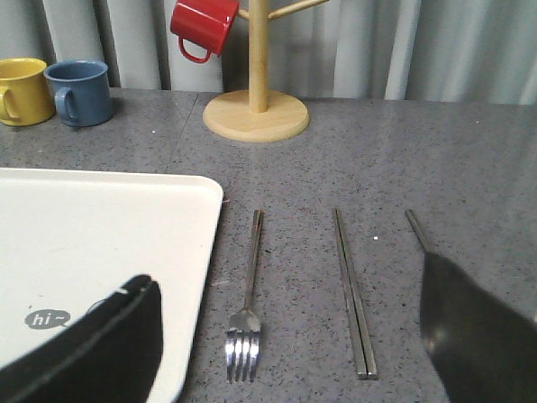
**Q: fingertip offset to the thin shiny metal utensil seen at (363, 353) in gripper frame?**
Right: 2.0 inches, then down: 6.2 inches, then forward: 6.3 inches.

**After a 5.2 inches push forward along its pointing axis, is the end effector still shy of the fork seen at (243, 335)? Write 1 for yes and 0 for no.**
1

**How much farther forward along the tool axis is the tray seen at (83, 232) than the fingertips?**
10.7 inches.

**Gripper needs to go left or right to reach the tray seen at (83, 232)?**
Left.

**Relative to the gripper's current aim, how far over and up or down is the fork seen at (243, 335)?**
Left: 1.4 inches, then down: 5.9 inches.

